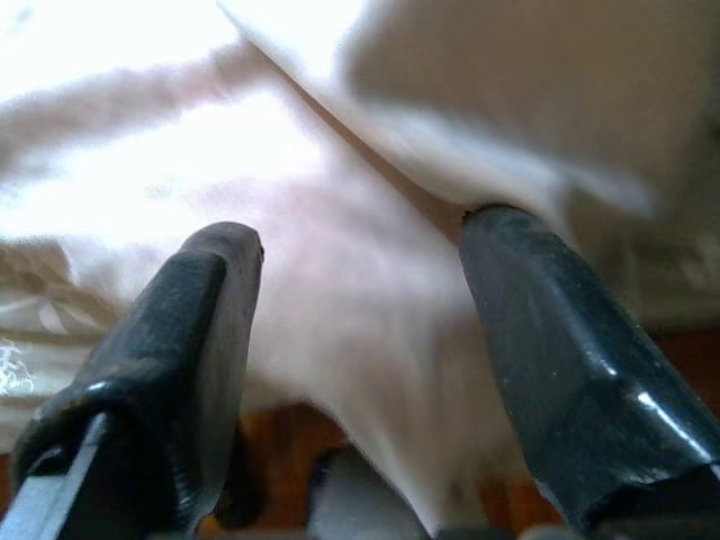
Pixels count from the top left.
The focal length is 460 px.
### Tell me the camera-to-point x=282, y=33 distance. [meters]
Roughly 0.091 m

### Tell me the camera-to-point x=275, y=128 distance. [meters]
Roughly 0.118 m

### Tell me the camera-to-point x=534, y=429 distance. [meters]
Roughly 0.070 m

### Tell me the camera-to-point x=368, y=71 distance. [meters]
Roughly 0.085 m

